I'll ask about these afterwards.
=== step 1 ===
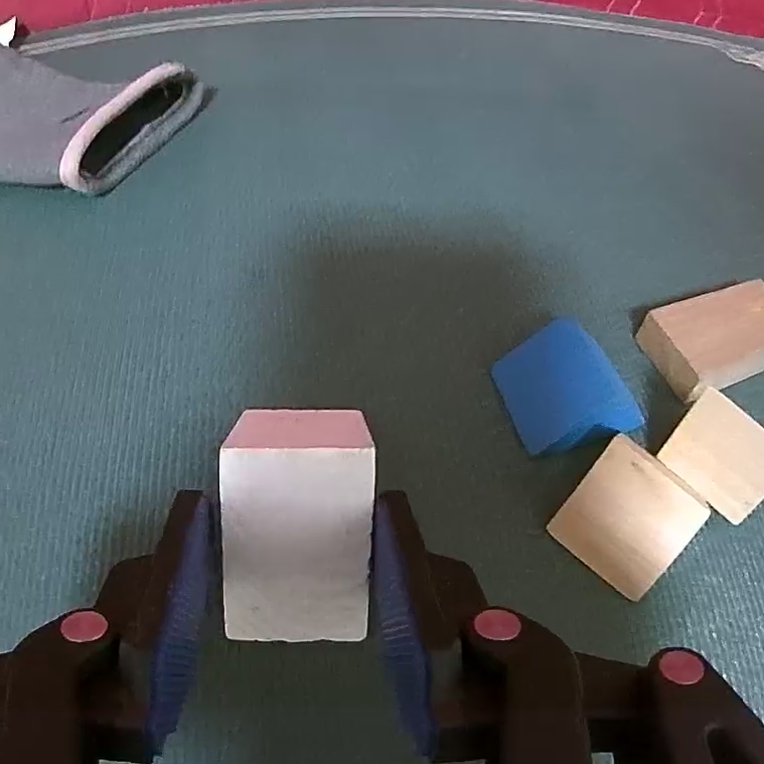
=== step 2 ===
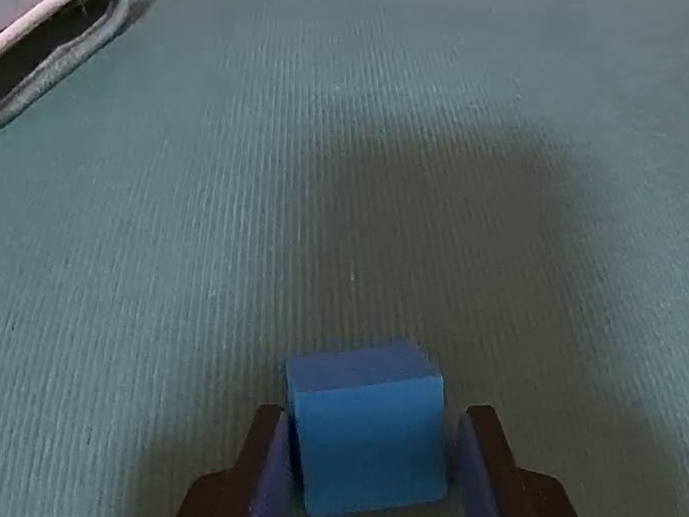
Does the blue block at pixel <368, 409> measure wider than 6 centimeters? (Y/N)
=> N
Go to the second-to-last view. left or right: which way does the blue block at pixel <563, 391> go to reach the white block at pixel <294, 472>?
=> left
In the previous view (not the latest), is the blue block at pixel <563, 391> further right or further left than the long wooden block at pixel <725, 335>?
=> left
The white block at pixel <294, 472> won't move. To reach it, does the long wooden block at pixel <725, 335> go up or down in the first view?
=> down
